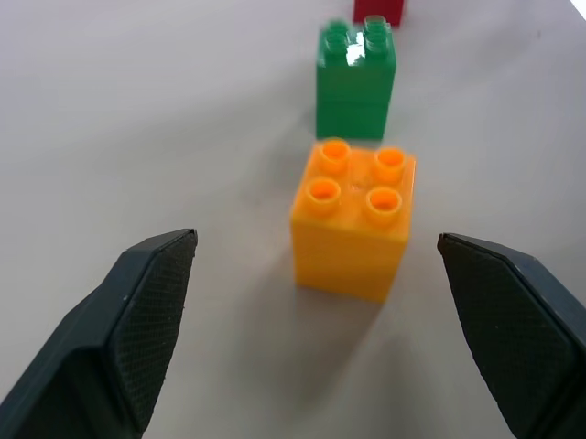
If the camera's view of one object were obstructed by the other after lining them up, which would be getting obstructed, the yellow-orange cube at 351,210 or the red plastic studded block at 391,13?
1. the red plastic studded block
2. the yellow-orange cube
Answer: 1
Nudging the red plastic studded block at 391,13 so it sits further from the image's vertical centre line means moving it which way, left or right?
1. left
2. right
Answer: 2
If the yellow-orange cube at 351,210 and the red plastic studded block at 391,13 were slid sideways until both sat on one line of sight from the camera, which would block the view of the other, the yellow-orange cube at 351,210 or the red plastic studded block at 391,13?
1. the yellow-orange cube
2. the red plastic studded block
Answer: 1
